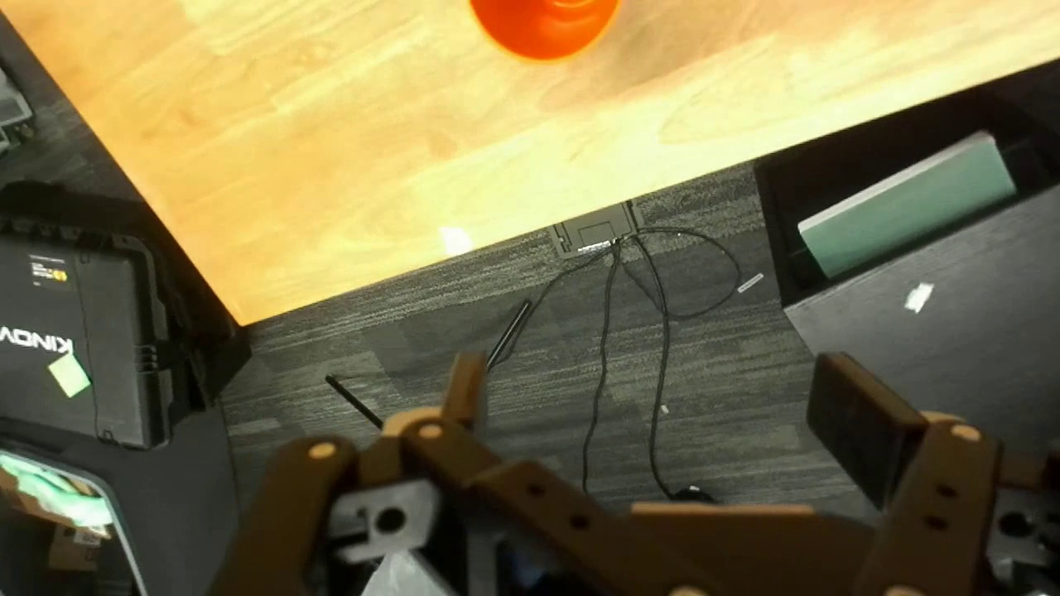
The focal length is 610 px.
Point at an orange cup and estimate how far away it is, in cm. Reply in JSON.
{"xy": [546, 26], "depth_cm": 32.5}
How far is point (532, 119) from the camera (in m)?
0.412
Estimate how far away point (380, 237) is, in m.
0.490
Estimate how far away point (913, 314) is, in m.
0.684
